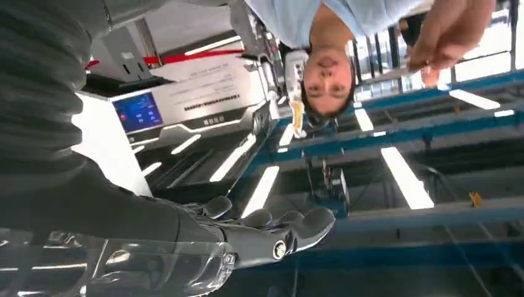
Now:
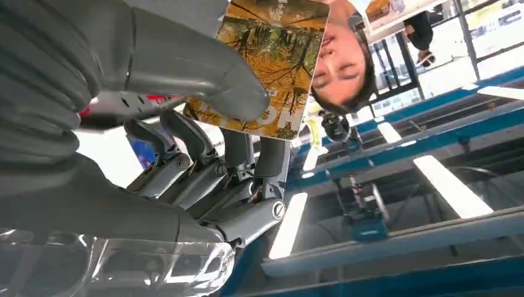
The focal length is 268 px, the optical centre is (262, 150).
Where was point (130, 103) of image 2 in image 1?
[130, 70]
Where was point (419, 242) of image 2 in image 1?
[372, 223]
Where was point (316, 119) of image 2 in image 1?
[300, 104]
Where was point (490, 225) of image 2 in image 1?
[430, 215]
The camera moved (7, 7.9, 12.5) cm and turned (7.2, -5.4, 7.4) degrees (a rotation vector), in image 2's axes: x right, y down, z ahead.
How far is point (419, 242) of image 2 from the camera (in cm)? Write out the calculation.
In image 1: (372, 223)
Lens distortion: small
Without the rotation = (372, 223) rotated by (-7.2, 5.4, -7.4) degrees = (420, 247)
Parallax in y = 247 - 242 = 5 px, too small to triangulate
Depth: about 189.6 cm
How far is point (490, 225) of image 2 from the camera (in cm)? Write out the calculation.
In image 1: (430, 215)
Lens distortion: small
Without the rotation = (430, 215) rotated by (-7.2, 5.4, -7.4) degrees = (485, 231)
Parallax in y = 231 - 225 = 6 px, too small to triangulate
Depth: about 171.4 cm
